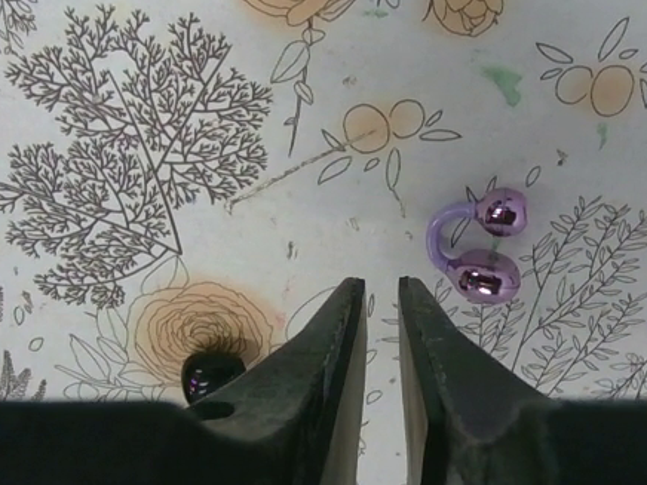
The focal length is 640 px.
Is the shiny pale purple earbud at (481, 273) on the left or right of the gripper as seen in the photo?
right

